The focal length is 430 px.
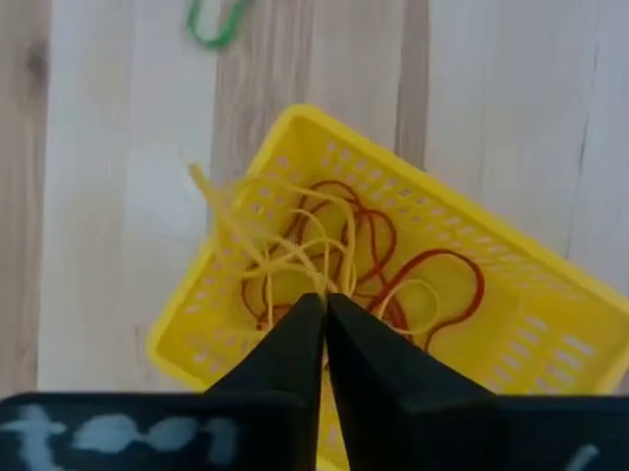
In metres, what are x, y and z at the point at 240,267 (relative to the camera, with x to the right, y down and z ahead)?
(-0.034, 0.015, 0.195)

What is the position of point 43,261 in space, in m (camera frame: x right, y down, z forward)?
(-0.142, 0.013, 0.213)

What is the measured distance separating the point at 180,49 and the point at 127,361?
0.16 metres

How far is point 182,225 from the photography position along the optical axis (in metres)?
0.21

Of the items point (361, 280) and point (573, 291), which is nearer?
point (573, 291)

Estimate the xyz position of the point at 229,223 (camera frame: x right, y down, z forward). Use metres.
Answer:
(-0.032, -0.005, 0.160)

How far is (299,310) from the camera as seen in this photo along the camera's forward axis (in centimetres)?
9.4

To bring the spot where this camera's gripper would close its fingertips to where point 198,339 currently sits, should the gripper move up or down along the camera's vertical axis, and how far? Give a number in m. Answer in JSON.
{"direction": "down", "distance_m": 0.024}

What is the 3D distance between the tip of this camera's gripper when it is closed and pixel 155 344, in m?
0.08

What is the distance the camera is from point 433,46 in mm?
210

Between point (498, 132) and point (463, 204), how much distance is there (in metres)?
0.08

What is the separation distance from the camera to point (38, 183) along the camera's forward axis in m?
0.21

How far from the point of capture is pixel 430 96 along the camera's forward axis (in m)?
0.21

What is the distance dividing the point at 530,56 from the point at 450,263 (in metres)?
0.11

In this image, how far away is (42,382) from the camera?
0.21 meters

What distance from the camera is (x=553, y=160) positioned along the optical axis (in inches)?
8.32

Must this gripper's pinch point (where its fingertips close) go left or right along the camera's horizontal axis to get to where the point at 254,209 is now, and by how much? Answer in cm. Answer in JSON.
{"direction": "left", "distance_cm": 2.8}

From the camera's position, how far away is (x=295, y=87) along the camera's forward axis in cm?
21.0

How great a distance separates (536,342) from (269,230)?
13.1 centimetres

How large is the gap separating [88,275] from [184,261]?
5.2cm

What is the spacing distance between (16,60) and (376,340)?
0.782 feet

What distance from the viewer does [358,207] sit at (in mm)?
208

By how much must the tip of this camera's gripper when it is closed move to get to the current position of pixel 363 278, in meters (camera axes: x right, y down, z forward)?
(0.021, 0.001, 0.101)

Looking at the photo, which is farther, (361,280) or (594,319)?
(361,280)

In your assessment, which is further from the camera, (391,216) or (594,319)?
(391,216)
